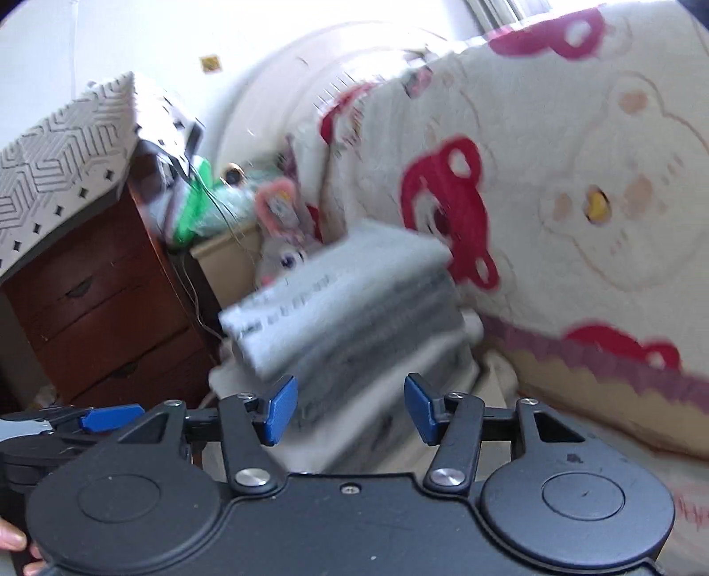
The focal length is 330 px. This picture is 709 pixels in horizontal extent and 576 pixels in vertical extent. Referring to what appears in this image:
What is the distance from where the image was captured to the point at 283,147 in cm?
90.6

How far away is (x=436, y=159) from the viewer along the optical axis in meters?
0.445

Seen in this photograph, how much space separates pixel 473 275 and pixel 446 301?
13.4 cm

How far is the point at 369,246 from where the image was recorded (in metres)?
0.390

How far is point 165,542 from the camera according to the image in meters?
0.036

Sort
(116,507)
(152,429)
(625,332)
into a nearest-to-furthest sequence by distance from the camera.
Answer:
(116,507) < (152,429) < (625,332)

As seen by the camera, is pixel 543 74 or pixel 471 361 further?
pixel 471 361

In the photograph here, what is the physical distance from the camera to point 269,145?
1063 mm

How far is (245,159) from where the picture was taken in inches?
40.77

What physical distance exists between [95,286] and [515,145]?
701 mm

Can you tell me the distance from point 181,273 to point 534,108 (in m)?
0.847

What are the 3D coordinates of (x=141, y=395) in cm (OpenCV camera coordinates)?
(-42.6, 17.3, 56.9)

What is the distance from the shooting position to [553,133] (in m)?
0.282

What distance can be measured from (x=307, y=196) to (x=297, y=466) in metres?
0.650

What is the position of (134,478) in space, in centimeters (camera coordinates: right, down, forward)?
(-4.3, 3.3, 5.0)

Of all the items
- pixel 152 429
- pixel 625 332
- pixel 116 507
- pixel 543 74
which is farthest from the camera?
pixel 625 332

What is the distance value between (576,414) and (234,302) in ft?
2.727

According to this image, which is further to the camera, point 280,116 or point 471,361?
point 280,116

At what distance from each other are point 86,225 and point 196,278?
381 mm

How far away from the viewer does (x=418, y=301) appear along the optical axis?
361 mm

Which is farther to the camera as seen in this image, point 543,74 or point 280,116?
point 280,116

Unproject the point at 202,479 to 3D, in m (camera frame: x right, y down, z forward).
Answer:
(-0.028, 0.033, 0.054)

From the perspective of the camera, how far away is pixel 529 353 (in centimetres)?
47.8
